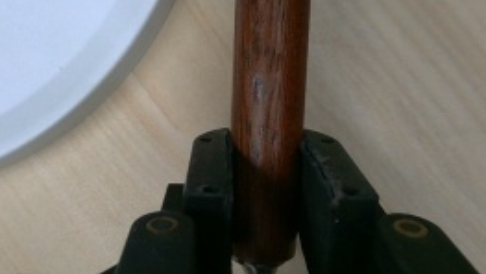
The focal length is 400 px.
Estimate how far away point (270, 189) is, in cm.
8.7
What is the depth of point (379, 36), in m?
0.130
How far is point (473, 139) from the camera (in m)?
0.127
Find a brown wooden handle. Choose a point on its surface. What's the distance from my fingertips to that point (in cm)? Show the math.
Where the fingertips would meet: pixel (254, 154), depth ≈ 11.2 cm
Brown wooden handle: pixel (272, 84), depth ≈ 8.6 cm
Forward = object depth − fingertip depth = 8.6 − 11.2 = -2.6 cm
Right of the fingertips ≈ 0.2 cm
Down from the fingertips ≈ -1.7 cm
Total distance = √(forward² + right² + down²) = √((-2.6)² + 0.2² + (-1.7)²) = 3.1 cm
